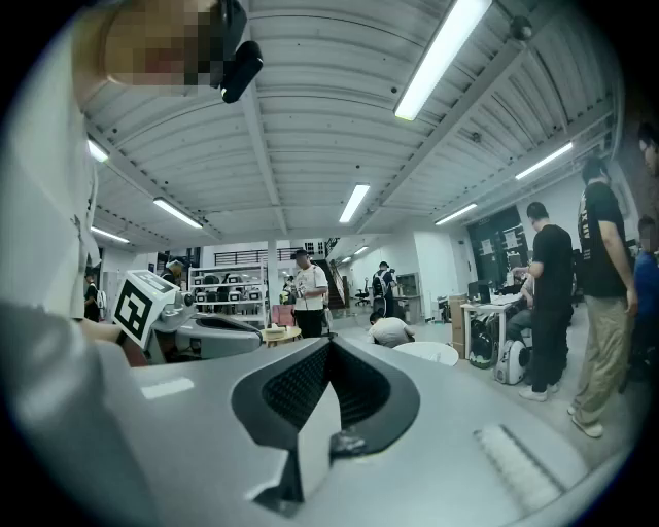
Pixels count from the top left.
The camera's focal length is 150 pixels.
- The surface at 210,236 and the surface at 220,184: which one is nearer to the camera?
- the surface at 220,184
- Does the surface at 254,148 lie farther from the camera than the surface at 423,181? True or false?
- false
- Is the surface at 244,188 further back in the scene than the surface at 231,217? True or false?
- false
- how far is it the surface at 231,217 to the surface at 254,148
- ~2.4 m
